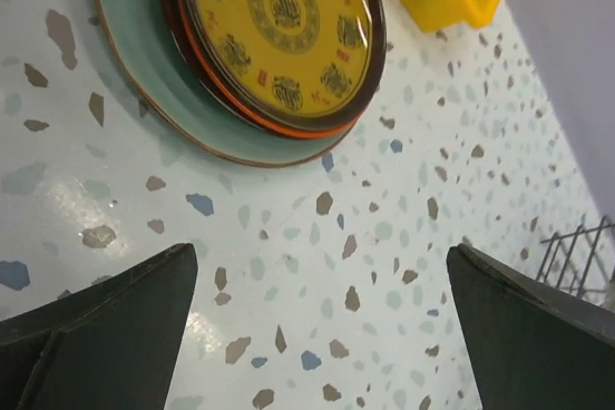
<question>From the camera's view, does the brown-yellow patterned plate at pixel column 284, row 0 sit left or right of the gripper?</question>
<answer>Left</answer>
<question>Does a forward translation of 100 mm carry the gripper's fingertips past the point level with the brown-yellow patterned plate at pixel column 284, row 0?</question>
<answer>No</answer>
